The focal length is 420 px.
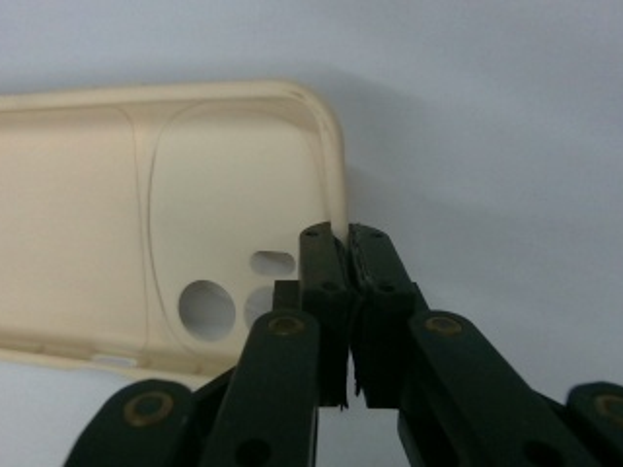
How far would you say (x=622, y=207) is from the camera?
119 millimetres

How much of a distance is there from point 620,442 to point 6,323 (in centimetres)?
14.0

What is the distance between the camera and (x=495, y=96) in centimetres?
12.1

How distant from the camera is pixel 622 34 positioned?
0.115m

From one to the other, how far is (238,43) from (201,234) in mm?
68

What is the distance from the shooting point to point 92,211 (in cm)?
9.9

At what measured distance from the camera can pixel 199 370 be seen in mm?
102

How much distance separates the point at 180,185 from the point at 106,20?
81mm

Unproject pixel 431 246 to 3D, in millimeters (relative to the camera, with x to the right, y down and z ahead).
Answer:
(36, 4, 128)

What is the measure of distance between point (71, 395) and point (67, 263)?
0.241 feet

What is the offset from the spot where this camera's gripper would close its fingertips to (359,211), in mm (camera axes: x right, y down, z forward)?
(7, -13, 17)

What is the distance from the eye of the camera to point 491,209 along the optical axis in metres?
0.124

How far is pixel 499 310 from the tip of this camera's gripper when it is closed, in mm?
53

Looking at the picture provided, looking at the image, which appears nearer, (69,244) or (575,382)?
(69,244)

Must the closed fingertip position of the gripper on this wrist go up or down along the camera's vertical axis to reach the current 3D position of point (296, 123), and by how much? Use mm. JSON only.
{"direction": "up", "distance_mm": 29}

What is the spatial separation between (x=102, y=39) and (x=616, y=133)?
0.517 ft

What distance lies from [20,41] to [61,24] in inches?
0.65

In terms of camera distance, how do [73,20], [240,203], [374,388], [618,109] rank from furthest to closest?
[73,20], [618,109], [240,203], [374,388]

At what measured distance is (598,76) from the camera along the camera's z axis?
117 millimetres

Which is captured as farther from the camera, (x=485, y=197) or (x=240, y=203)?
(x=485, y=197)

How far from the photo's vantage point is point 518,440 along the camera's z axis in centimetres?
4.8

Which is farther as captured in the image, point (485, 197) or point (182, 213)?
point (485, 197)

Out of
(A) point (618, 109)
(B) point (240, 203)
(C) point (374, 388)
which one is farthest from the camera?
(A) point (618, 109)

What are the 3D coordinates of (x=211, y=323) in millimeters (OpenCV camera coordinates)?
(-25, 22, 105)

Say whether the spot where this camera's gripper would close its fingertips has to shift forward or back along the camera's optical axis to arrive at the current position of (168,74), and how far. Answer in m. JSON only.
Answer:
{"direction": "forward", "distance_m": 0.022}

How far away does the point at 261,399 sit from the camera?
54 mm

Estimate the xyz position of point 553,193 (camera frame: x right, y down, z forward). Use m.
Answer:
(0.069, -0.011, 0.121)
